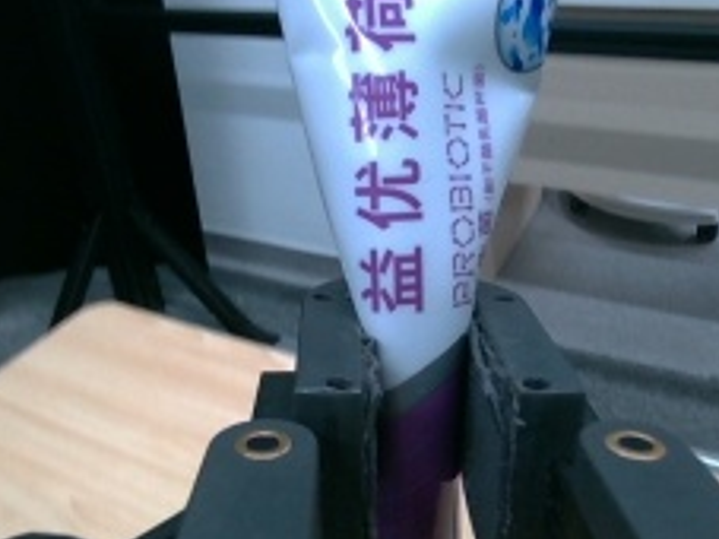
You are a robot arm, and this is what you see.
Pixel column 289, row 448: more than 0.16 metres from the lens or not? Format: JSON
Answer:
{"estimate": false}
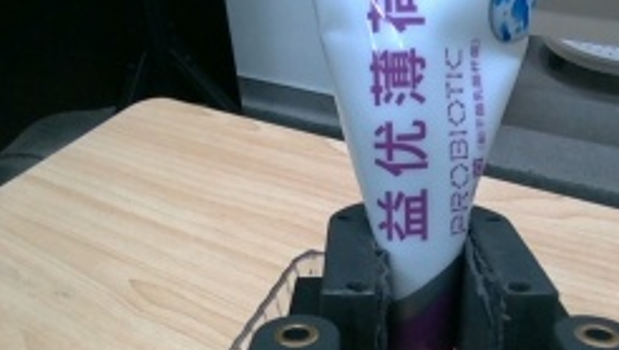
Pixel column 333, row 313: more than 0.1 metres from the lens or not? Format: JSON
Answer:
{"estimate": false}
